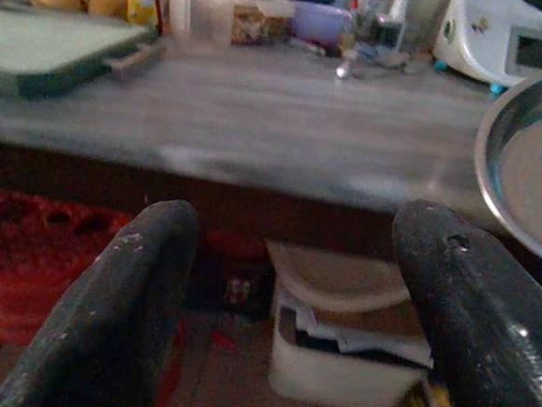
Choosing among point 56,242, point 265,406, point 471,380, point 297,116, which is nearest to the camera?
point 471,380

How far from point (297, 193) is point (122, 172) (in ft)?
0.404

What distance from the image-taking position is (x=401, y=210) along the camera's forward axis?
0.101 metres

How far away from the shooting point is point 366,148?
309mm

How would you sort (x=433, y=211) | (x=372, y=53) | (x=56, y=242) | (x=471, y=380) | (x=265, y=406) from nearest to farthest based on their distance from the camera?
(x=471, y=380) < (x=433, y=211) < (x=56, y=242) < (x=372, y=53) < (x=265, y=406)

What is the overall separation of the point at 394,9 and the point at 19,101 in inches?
26.30

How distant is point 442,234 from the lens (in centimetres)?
7.8

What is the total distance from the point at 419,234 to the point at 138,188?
229 mm

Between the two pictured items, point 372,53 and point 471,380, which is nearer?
point 471,380

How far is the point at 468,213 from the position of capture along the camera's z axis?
239 millimetres

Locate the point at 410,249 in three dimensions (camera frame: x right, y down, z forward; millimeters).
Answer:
(32, 11, 89)

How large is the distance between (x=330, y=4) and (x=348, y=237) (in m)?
0.644

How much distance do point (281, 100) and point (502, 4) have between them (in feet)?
1.428

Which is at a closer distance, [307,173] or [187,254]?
[187,254]

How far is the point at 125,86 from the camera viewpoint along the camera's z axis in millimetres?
359

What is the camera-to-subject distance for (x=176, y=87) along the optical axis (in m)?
0.374

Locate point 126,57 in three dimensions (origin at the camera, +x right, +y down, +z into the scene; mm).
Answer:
(-163, -164, 428)

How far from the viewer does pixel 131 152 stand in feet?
0.863

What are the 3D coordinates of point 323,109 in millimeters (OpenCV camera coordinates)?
(52, -92, 376)

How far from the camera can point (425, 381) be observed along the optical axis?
0.824 meters

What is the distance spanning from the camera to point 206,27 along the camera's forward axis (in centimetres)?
50.4

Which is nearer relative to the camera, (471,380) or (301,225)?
(471,380)

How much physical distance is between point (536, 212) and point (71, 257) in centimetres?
49.8
